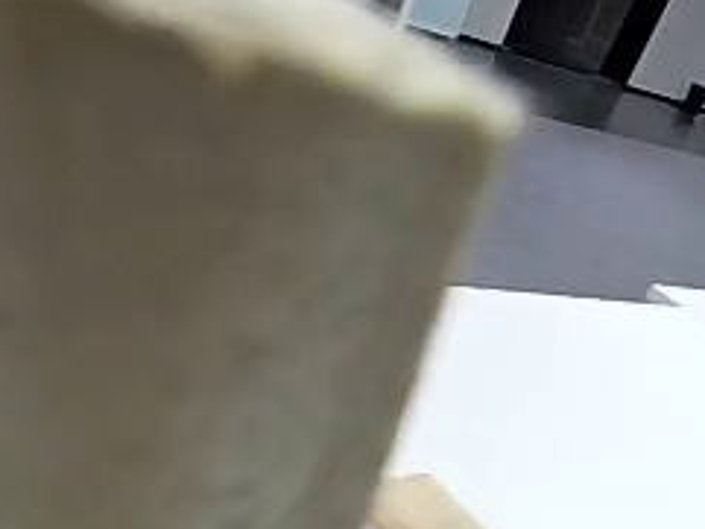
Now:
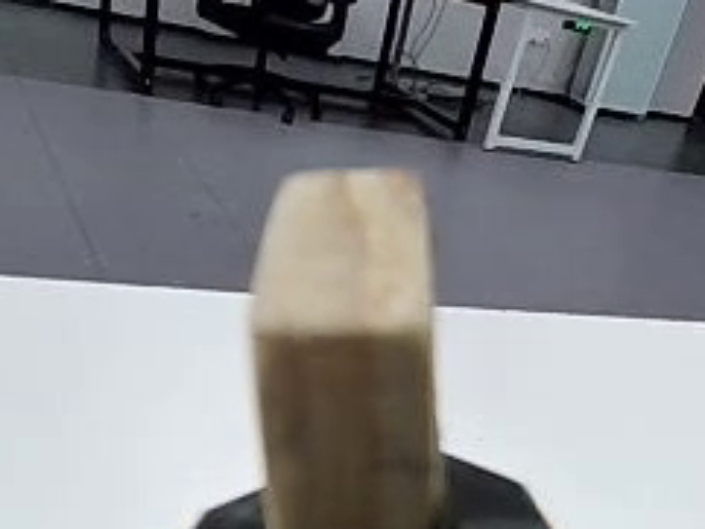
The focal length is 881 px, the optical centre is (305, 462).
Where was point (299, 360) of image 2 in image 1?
moved
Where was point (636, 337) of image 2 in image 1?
hidden
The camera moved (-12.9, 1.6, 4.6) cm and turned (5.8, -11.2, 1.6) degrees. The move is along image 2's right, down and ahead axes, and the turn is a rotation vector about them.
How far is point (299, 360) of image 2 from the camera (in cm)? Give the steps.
Same point in image 1: it moved, so can't triangulate
Depth ≈ 6.3 cm
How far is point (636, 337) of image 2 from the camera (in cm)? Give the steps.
Same point in image 1: hidden, so can't triangulate
Depth ≈ 52.2 cm
